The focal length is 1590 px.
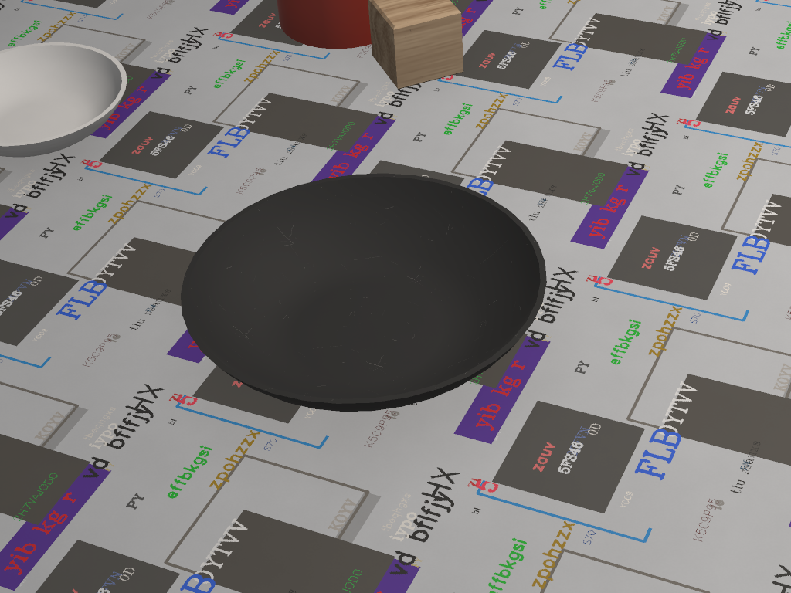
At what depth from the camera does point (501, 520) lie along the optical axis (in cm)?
68.2

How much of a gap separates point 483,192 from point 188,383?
20.6cm

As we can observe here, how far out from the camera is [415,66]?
94.9 cm

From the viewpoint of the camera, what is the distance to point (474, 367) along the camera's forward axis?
2.308 ft

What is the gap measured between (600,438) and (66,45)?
44.4 centimetres

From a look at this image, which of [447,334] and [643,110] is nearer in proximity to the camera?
[447,334]

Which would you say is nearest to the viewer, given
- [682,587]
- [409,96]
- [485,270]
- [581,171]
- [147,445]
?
[682,587]

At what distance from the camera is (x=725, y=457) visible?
70.3 centimetres

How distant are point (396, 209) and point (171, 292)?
123mm

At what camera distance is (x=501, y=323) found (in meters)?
0.758

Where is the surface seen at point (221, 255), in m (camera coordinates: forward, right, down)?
(0.791, -0.086, -0.020)

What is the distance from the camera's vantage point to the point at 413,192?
2.689ft

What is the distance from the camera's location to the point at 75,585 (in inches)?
26.33

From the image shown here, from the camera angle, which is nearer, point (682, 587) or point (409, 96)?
point (682, 587)

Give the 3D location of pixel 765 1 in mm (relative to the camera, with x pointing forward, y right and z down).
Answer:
(1009, 234, -186)

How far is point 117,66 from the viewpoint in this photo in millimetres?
947

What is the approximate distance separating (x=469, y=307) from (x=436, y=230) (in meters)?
0.052

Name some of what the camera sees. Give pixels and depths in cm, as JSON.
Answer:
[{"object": "bowl", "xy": [364, 291], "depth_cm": 80.2}]
